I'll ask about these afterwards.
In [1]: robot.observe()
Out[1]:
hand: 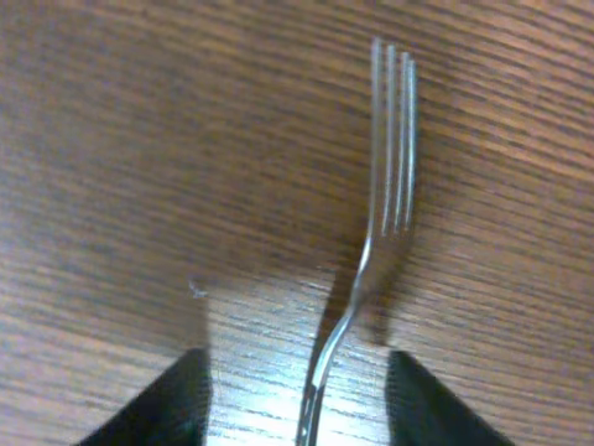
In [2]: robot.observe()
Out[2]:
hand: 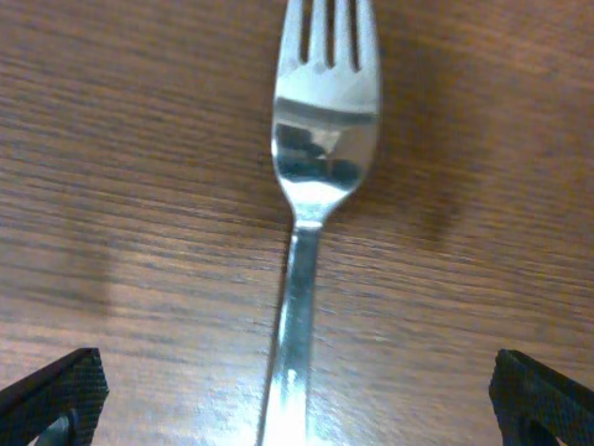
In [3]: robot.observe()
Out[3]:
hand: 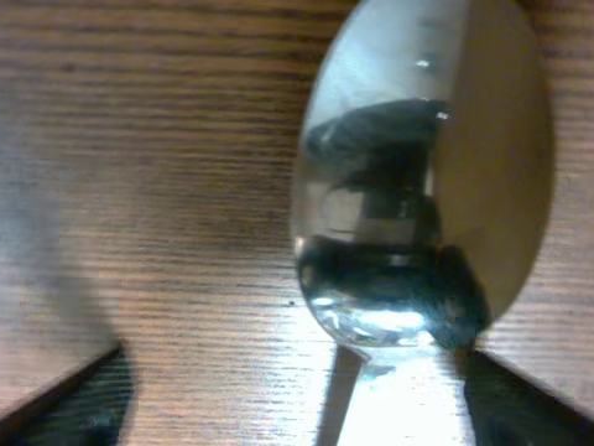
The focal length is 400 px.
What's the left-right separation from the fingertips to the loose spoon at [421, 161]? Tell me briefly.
From here, 2.1 centimeters to the right.
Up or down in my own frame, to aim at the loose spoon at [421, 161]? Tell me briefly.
Up, toward the loose spoon at [421, 161].
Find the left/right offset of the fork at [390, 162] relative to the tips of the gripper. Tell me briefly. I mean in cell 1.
Probably 2.3 centimeters to the right.
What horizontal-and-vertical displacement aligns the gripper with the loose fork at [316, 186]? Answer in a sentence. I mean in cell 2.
Go 0.6 centimeters to the right and 3.7 centimeters up.
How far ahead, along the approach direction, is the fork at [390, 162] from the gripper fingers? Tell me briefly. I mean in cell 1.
2.2 centimeters from the fingertips.
